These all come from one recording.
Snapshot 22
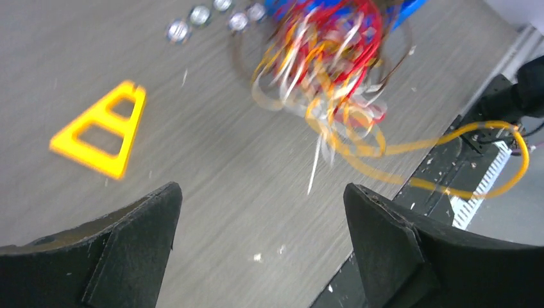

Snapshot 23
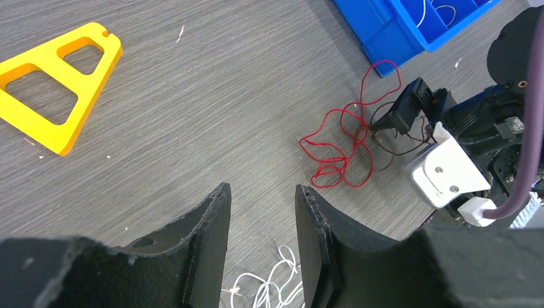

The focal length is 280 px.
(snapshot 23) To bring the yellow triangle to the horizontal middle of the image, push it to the right.
